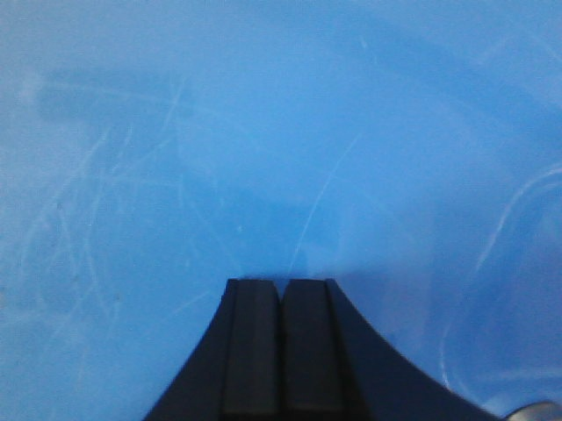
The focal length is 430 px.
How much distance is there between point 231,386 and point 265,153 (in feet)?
0.213

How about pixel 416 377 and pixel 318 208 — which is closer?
pixel 416 377

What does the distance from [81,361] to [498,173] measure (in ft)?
0.419

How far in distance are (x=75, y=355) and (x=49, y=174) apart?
0.158 ft

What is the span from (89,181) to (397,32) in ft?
0.304

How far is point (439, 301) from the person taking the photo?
0.420ft

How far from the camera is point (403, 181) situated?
0.125 meters

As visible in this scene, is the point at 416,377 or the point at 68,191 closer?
the point at 416,377

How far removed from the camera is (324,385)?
0.075 metres

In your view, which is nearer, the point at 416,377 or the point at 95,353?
the point at 416,377

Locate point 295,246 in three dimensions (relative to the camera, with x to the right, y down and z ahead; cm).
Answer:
(0.4, 1.4, 12.1)

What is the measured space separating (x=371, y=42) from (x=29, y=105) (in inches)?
3.59

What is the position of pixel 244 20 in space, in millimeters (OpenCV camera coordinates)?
(-9, -47, 117)

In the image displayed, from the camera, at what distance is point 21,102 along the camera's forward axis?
0.363 ft

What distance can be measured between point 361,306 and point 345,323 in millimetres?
39

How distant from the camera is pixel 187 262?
118mm

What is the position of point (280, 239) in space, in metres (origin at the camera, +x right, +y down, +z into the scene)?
(0.000, 0.012, 0.121)

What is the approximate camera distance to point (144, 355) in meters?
0.118

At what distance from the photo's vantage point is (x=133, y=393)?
11.8 centimetres

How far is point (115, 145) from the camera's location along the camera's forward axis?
0.114 m

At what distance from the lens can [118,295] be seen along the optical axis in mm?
117
